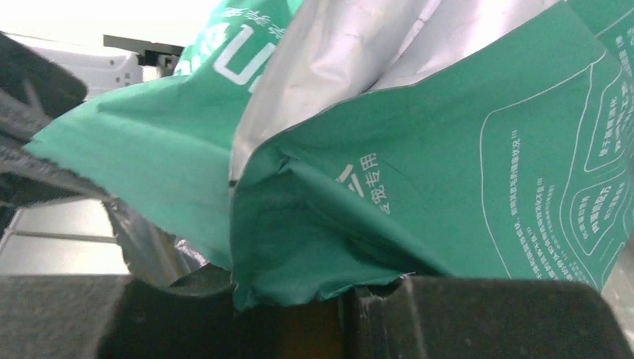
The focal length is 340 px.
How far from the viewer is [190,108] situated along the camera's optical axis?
0.317ft

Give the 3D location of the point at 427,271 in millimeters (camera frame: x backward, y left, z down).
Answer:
(-89, -29, 24)

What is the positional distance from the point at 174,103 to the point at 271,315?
0.063 m

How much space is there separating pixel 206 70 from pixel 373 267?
0.230 ft

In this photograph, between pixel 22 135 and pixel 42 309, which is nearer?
pixel 42 309

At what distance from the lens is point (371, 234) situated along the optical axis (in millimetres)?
83

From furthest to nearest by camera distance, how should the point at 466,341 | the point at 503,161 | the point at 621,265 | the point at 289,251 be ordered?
the point at 621,265 > the point at 503,161 > the point at 289,251 > the point at 466,341

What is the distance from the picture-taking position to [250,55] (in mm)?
101

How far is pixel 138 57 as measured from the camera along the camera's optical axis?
15.39 inches

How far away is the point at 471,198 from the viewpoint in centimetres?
9.9

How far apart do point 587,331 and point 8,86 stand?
18.1cm

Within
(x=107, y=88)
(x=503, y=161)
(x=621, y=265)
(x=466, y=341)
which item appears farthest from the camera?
(x=107, y=88)

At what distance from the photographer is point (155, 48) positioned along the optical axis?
1.295 feet

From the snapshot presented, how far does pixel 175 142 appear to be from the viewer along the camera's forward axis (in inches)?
3.58

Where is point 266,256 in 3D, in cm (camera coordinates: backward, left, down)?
(-7.9, 1.2, 1.8)

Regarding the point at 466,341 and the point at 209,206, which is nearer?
the point at 466,341

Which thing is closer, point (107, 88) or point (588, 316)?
point (588, 316)

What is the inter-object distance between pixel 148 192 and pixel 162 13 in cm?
67.8

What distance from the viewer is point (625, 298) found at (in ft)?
0.710

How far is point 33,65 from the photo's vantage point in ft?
0.468

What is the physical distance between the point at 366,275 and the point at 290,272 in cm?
1.8

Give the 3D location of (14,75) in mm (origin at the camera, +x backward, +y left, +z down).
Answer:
(-135, 119, -41)
